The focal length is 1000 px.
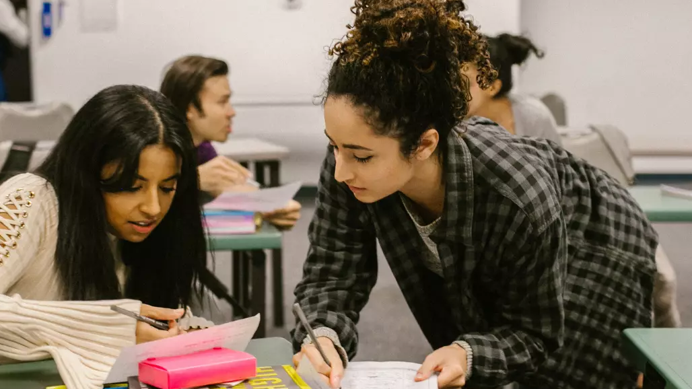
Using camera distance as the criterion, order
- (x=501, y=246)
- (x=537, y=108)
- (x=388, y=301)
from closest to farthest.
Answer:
(x=501, y=246) < (x=537, y=108) < (x=388, y=301)

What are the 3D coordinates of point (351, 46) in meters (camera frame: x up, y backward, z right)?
(0.21, -1.44, 0.01)

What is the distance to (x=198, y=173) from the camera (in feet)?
5.94

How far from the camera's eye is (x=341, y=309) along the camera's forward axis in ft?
5.48

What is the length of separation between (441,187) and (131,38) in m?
6.04

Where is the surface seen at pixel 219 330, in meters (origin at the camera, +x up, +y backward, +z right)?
(-0.19, -1.39, -0.18)

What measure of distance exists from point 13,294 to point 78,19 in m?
5.93

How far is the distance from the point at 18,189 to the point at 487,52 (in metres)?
0.78

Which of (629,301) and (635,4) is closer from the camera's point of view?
(629,301)

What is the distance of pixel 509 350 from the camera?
1.58m

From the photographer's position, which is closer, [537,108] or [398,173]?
[398,173]

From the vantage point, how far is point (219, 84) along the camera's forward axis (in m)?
3.28

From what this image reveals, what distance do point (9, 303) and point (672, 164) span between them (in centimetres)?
745

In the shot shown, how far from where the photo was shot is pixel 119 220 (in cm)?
170

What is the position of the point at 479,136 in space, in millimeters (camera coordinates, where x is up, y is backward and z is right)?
(91, -1616, 211)

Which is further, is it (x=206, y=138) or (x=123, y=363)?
(x=206, y=138)

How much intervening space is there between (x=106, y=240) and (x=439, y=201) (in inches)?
21.9

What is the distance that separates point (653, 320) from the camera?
7.26 ft

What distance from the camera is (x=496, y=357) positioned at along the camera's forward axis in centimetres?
155

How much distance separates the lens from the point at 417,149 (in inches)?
58.6

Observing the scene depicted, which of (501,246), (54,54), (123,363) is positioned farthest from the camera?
(54,54)

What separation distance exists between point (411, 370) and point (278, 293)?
2.73 m

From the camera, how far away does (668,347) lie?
5.52ft
